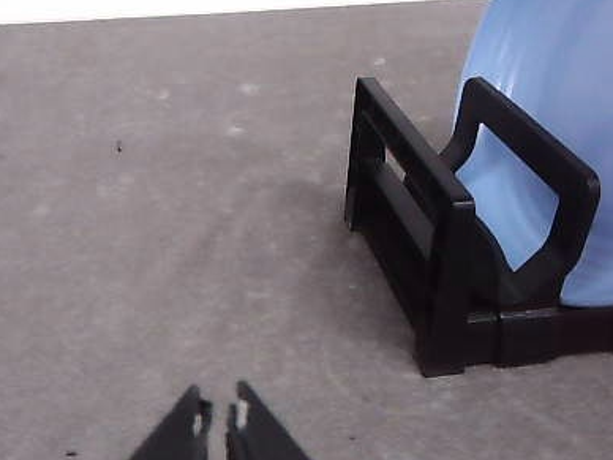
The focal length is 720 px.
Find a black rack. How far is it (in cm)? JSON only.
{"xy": [476, 310], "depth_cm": 28.4}
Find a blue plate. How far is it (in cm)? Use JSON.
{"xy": [588, 37], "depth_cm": 33.2}
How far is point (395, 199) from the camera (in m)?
0.322
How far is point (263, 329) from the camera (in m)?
0.312
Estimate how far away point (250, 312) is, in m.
0.323
